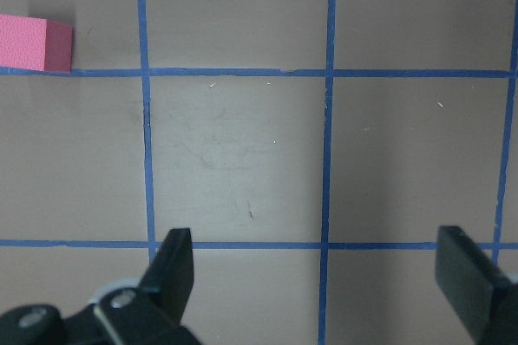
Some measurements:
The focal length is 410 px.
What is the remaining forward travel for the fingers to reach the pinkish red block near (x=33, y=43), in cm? 31.9 cm
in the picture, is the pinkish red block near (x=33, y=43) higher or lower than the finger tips Higher
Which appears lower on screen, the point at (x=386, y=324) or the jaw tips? The point at (x=386, y=324)
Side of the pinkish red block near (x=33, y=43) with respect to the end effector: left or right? Left
